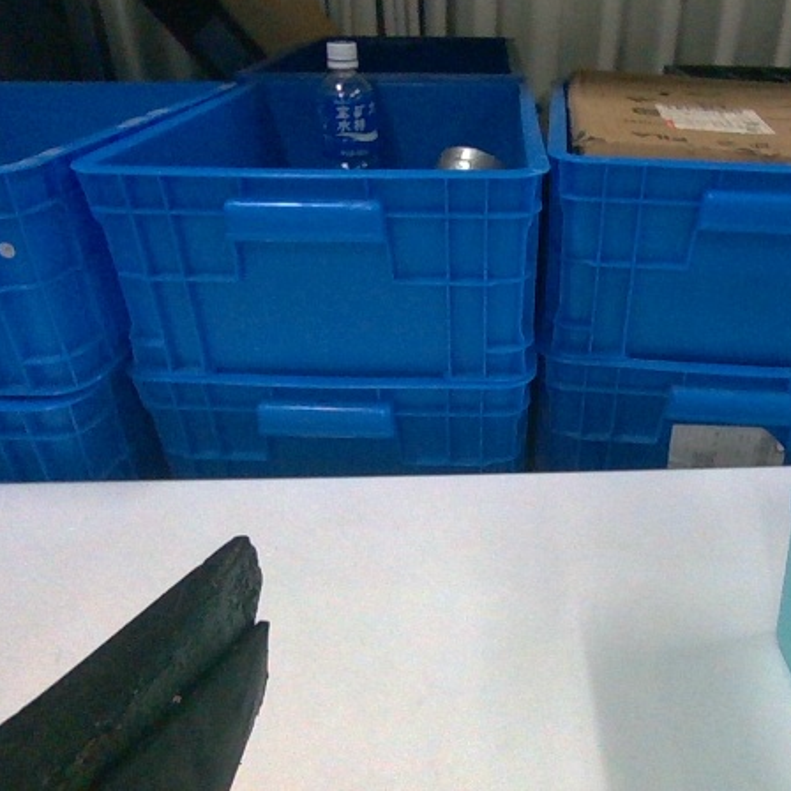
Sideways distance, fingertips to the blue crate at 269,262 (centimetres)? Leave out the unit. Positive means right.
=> -16.3
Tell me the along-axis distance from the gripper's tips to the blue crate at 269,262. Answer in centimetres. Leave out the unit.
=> 39.5
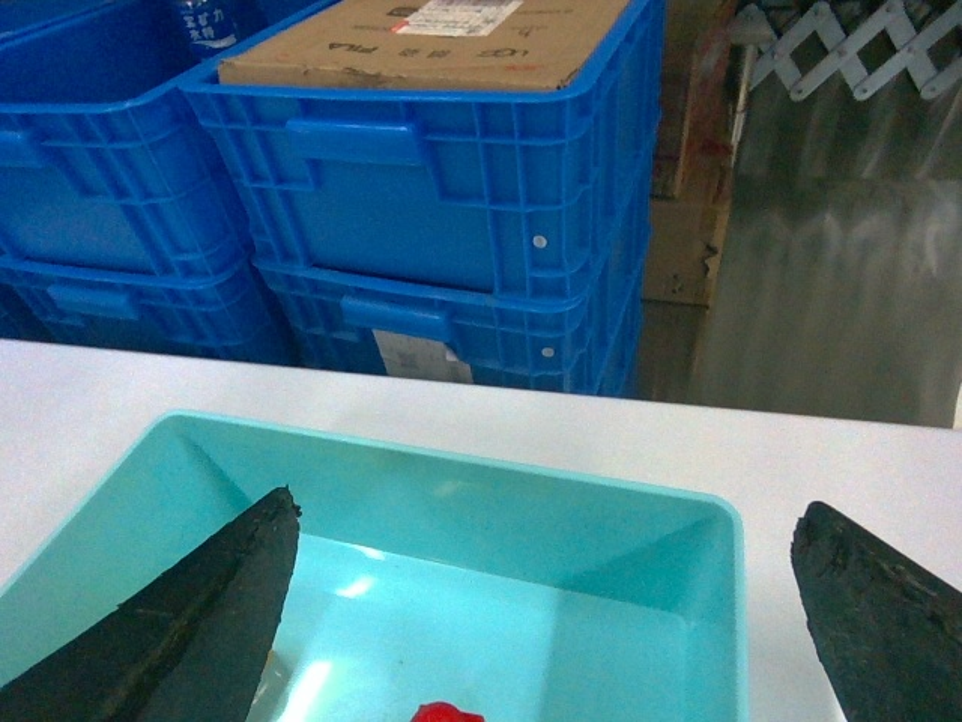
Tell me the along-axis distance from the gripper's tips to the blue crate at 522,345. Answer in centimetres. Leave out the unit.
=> 38.0
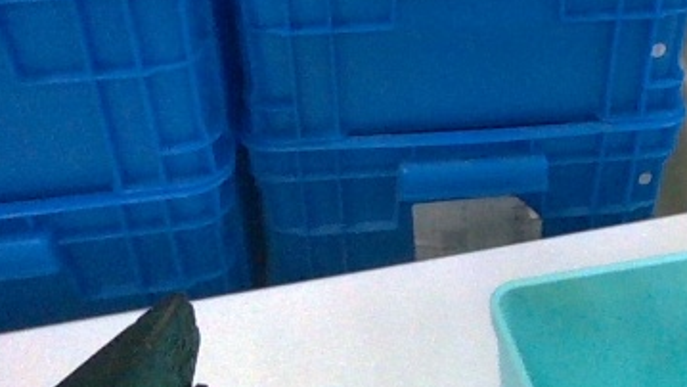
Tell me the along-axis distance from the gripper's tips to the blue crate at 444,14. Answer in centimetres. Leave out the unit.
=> 38.7
